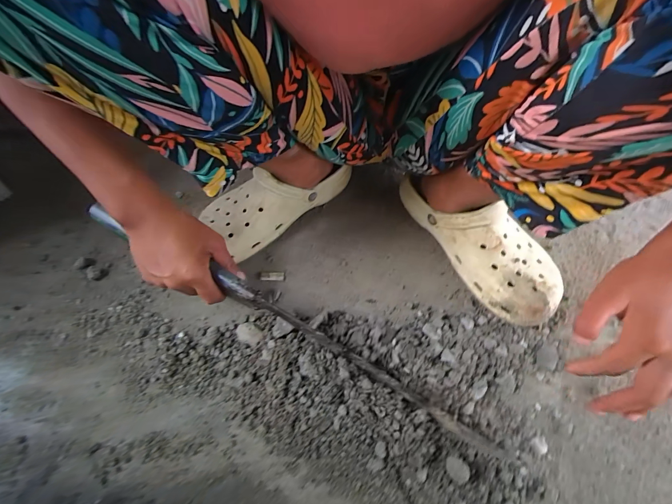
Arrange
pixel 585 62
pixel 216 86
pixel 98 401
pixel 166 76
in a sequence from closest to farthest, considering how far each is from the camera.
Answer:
pixel 585 62, pixel 166 76, pixel 216 86, pixel 98 401

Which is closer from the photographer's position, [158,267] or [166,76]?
[166,76]

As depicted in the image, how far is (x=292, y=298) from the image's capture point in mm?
409

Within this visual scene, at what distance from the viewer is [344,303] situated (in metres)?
0.404

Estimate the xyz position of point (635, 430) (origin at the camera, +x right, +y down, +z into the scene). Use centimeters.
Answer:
(31.0, 18.5, 33.0)

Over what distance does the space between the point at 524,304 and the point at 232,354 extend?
328 millimetres

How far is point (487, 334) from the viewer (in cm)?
36.9

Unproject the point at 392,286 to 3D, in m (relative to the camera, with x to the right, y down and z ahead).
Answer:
(0.074, 0.045, 0.417)

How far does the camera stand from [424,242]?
1.480ft

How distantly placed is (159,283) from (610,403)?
449mm

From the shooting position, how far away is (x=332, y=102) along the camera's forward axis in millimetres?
301

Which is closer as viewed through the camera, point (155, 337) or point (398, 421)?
point (398, 421)

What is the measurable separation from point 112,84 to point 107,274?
0.340 m

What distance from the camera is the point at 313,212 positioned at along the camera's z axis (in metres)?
0.490

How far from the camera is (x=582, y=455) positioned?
32.0 centimetres

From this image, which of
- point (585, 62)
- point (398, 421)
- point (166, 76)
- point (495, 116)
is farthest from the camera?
point (398, 421)

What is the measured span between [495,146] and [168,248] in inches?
12.56

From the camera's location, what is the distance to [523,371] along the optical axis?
0.352m

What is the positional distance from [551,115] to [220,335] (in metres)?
0.377

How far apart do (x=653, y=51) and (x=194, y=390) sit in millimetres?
438

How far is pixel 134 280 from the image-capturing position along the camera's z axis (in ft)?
1.419

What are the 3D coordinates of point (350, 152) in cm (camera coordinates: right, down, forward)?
(1.8, -12.1, 38.8)
